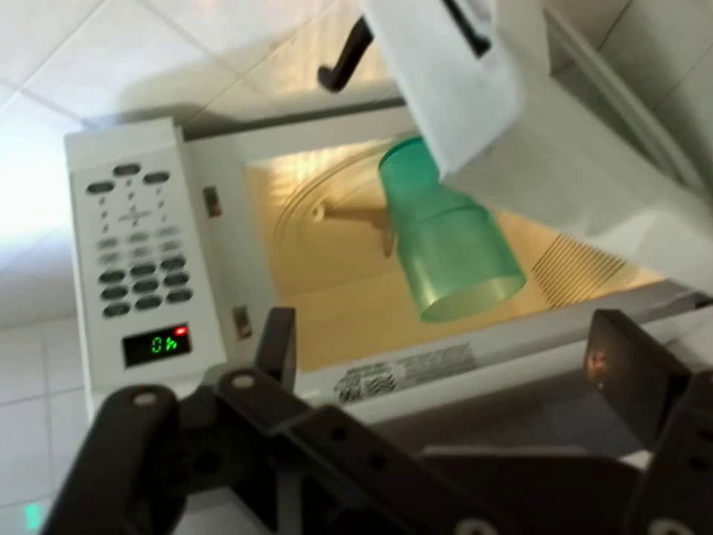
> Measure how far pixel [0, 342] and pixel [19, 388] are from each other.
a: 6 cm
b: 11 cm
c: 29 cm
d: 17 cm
a
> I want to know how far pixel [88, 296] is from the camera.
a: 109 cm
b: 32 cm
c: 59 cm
b
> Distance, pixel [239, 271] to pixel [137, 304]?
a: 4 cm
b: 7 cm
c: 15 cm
b
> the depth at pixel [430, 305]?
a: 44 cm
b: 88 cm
a
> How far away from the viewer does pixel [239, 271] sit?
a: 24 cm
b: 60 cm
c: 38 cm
c
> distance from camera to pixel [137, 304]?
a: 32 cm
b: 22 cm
a
